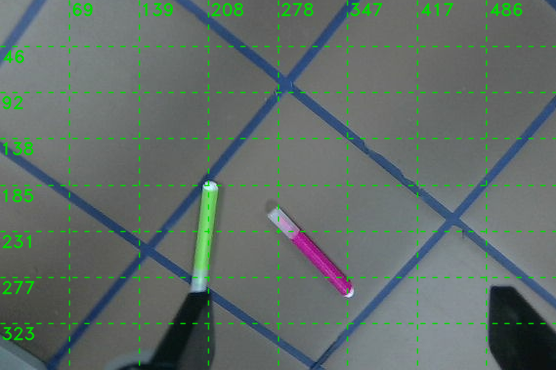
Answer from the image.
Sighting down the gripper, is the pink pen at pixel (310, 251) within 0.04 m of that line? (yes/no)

No

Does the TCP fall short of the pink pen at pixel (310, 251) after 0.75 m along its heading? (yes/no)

No

